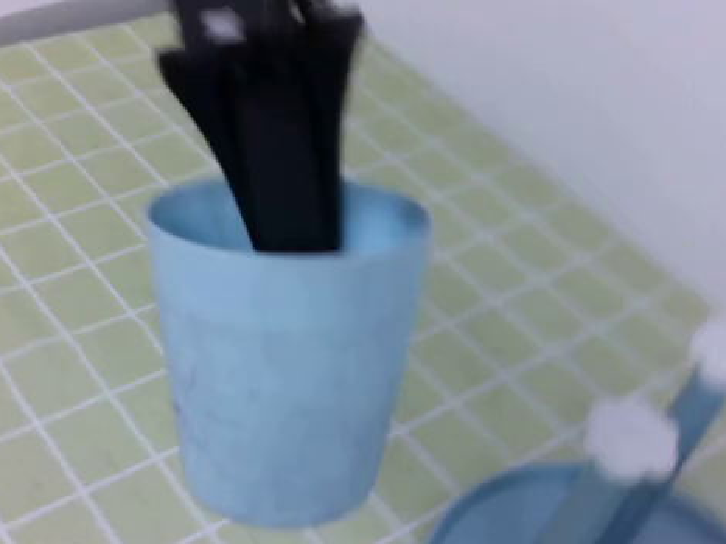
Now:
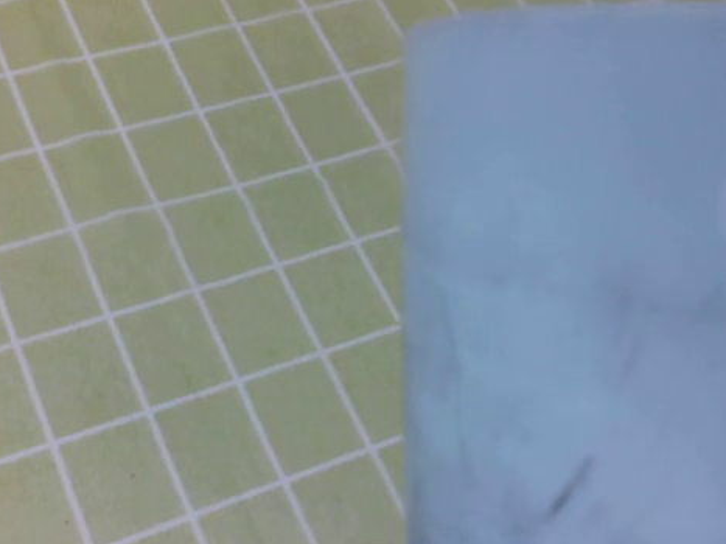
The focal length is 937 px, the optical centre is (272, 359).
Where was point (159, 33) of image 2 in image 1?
[46, 212]
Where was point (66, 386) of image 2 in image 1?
[6, 482]
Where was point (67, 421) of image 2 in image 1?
[11, 510]
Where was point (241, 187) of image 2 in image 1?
[135, 313]
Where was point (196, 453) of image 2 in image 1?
[129, 518]
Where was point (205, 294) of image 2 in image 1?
[118, 395]
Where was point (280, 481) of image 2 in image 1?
[205, 529]
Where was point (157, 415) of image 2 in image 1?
[91, 494]
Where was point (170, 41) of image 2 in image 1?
[56, 217]
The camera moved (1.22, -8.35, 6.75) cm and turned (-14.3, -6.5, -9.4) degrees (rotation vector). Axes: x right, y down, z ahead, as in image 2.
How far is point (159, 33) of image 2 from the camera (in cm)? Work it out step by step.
In image 1: (46, 212)
Lens distortion: small
Without the rotation = (46, 212) rotated by (14.3, 6.5, 9.4) degrees = (191, -66)
Parallax in y = -66 - 33 = -99 px
Pixels from centre = -66 - 359 = -425 px
Depth = (focal length * move down - pixels from centre * move ahead) / parallax = (937 * (-8.35) - (-425) * 6.75) / (-99) = (-7823.95 - (-2868.75)) / (-99) = -4955.2 / (-99) = 50.1 cm
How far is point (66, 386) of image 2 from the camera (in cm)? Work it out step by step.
In image 1: (6, 482)
Lens distortion: small
Without the rotation = (6, 482) rotated by (14.3, 6.5, 9.4) degrees = (120, 212)
Parallax in y = 212 - 386 = -174 px
Pixels from centre = 212 - 359 = -147 px
Depth = (focal length * move down - pixels from centre * move ahead) / parallax = (937 * (-8.35) - (-147) * 6.75) / (-174) = (-7823.95 - (-992.25)) / (-174) = -6831.7 / (-174) = 39.3 cm
